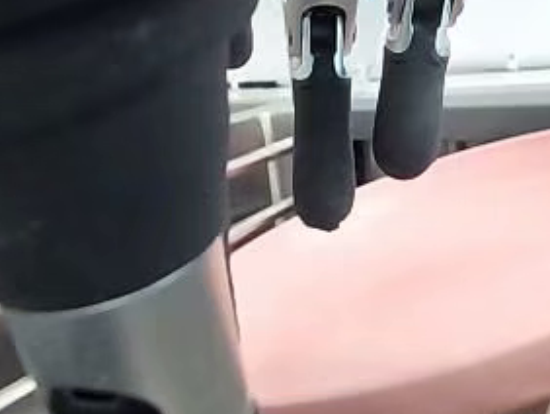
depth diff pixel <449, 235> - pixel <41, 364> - 0.175 metres.
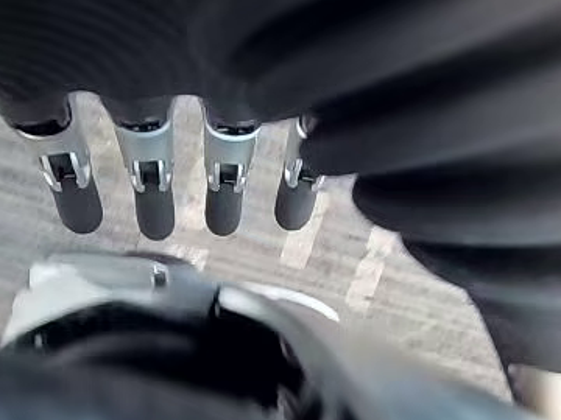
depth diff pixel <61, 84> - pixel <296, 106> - 0.025 metres.
